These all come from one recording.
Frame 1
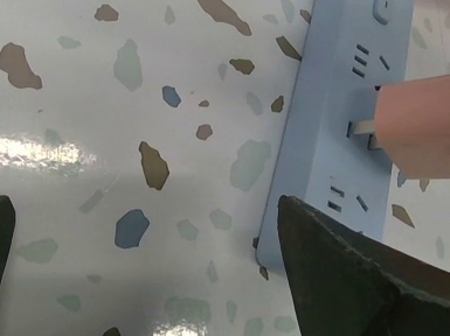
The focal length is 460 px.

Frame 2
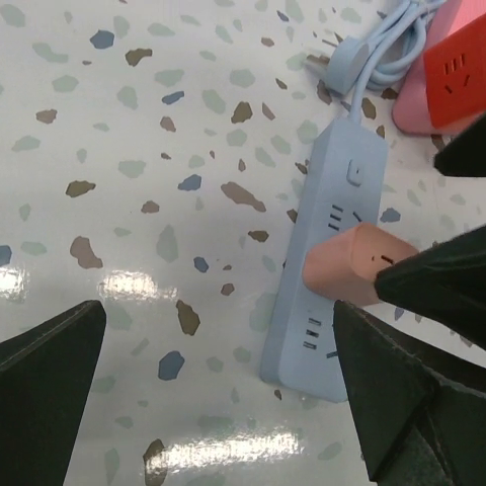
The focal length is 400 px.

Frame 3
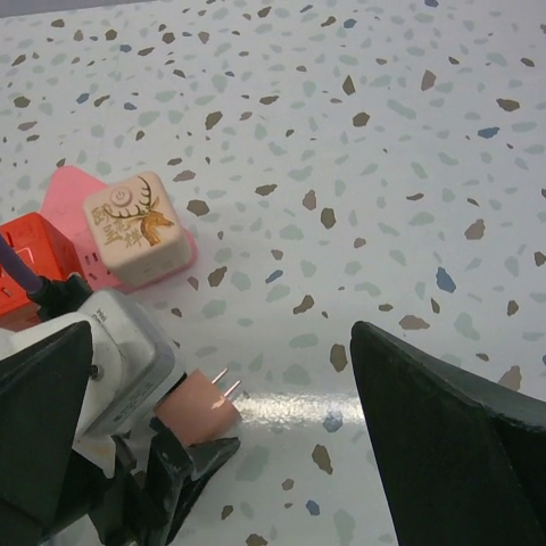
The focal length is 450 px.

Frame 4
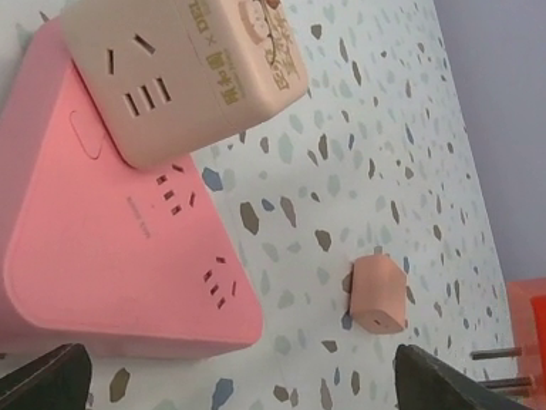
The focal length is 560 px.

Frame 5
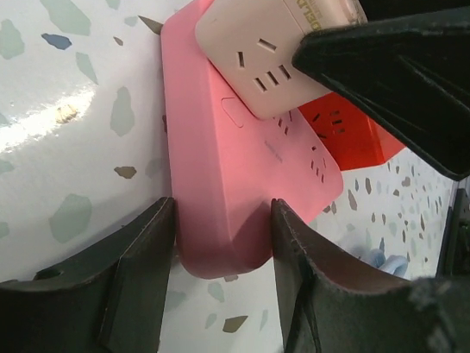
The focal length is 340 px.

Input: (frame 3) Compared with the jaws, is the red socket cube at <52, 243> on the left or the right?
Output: From what I can see, left.
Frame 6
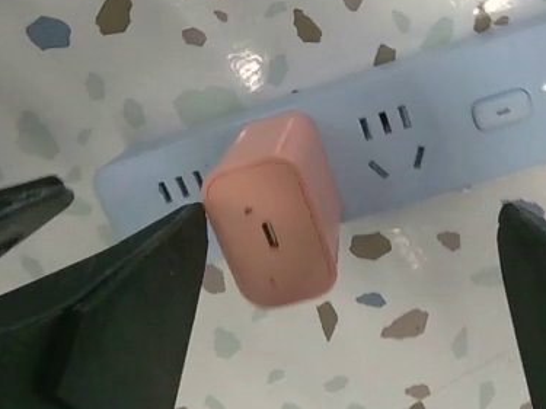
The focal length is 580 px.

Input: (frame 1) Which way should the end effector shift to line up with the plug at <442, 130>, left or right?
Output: Pretty sure it's right.
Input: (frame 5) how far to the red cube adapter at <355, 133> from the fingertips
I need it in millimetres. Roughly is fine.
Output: I estimate 112 mm.
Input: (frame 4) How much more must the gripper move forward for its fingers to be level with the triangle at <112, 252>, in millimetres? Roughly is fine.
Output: Approx. 39 mm.
